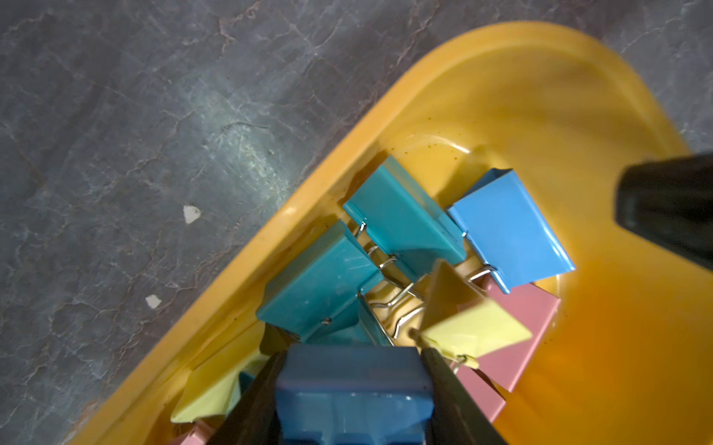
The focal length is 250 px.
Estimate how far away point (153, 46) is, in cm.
11.5
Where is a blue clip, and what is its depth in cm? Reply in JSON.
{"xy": [511, 237], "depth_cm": 11.6}
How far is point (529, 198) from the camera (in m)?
0.11
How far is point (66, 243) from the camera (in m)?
0.12
